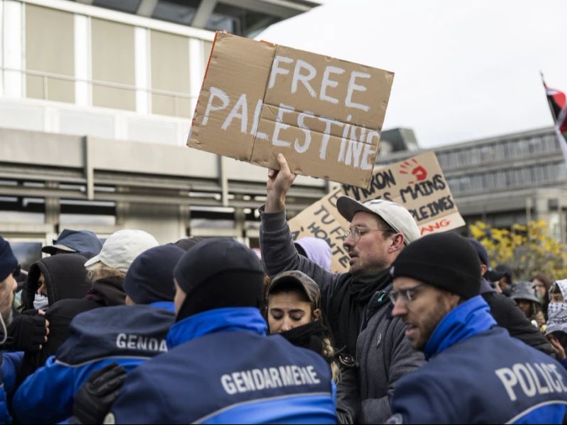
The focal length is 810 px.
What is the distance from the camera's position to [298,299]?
4.12 metres

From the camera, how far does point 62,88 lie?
20235 millimetres

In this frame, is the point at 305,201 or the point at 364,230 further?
the point at 305,201

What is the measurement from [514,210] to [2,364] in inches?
2993

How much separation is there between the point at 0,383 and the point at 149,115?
1808cm

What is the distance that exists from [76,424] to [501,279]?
836 cm

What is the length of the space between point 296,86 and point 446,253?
6.35ft

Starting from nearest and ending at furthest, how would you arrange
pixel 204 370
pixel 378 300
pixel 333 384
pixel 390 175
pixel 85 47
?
pixel 204 370, pixel 333 384, pixel 378 300, pixel 390 175, pixel 85 47

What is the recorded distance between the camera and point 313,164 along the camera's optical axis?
4428mm

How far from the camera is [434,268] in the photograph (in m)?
2.73

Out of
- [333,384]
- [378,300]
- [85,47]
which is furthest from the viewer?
[85,47]

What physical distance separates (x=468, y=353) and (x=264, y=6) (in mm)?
23449

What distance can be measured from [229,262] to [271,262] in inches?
72.1

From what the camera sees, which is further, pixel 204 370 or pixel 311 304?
pixel 311 304

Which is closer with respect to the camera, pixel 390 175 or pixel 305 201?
pixel 390 175

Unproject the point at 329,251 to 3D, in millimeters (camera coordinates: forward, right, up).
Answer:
(6688, 384, -325)

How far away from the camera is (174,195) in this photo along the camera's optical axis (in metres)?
20.9

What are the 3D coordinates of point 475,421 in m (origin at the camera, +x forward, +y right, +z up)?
(2.39, 0.57, -0.62)

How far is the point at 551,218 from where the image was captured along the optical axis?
2890 inches

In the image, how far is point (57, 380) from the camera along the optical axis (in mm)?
2967

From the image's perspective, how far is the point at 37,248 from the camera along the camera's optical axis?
61.1 feet

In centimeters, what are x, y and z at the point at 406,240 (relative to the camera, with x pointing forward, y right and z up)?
(425, 65, -15)

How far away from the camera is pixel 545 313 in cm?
1073
